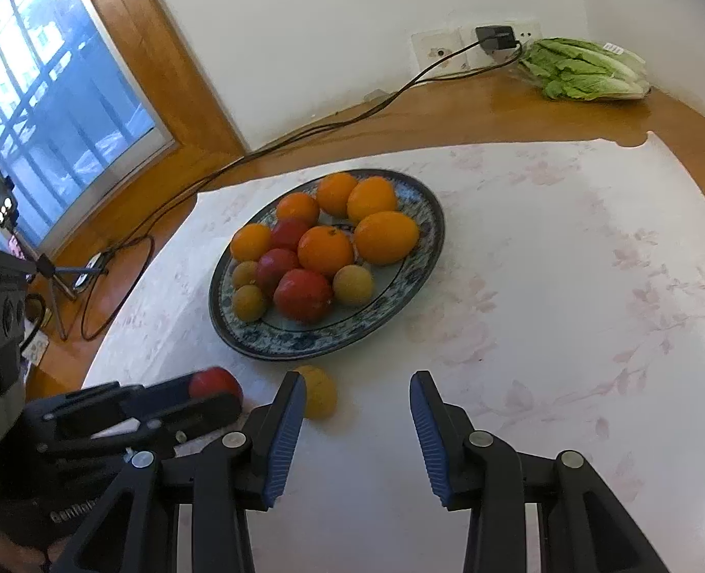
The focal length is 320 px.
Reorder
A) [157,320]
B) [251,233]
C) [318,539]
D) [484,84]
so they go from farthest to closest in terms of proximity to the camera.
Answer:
1. [484,84]
2. [157,320]
3. [251,233]
4. [318,539]

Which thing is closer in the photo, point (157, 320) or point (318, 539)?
point (318, 539)

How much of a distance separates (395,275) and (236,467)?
5.62 inches

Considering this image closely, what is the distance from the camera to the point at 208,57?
366 millimetres

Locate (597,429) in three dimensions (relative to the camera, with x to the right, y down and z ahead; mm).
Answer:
(110, 63, 99)

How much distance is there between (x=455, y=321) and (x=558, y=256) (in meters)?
0.08

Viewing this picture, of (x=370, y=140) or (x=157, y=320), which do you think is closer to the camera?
(x=157, y=320)

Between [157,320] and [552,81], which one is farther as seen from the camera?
[552,81]

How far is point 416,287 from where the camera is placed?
0.16 metres

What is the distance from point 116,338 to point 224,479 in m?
0.32

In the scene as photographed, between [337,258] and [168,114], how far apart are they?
1.506 feet

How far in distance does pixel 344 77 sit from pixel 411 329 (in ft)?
1.53

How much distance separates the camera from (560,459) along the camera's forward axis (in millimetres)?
61

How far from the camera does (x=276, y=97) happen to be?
0.45m

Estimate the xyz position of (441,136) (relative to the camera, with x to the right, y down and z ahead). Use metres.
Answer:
(0.098, -0.167, 0.312)

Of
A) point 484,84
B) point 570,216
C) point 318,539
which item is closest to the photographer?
point 318,539

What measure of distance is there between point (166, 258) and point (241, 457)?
0.34 m

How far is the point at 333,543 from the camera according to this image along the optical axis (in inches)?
4.32

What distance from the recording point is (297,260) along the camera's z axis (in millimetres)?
197

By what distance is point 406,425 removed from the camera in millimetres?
137

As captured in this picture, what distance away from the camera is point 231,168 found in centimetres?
49.1

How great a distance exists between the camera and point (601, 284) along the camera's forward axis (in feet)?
0.45

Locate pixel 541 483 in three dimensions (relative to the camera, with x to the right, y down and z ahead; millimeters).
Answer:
(49, 50, 59)
